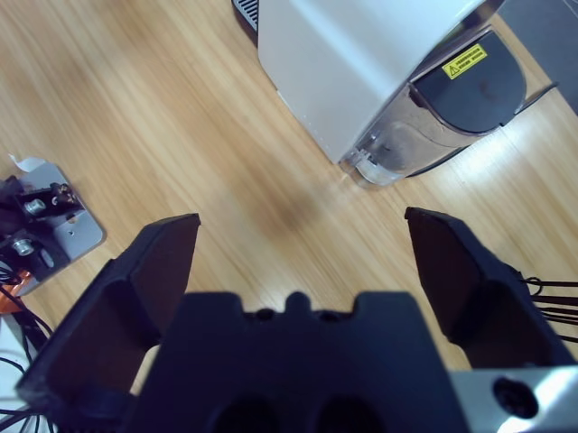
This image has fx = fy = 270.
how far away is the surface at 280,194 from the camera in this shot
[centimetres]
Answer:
around 34.0 cm
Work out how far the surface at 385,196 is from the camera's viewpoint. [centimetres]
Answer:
around 36.4 cm
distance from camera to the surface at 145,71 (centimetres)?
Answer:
around 33.4 cm
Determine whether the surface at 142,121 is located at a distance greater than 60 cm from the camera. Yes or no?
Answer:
no
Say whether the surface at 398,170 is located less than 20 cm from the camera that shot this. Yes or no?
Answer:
no
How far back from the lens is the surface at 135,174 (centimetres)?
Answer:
around 31.4 cm
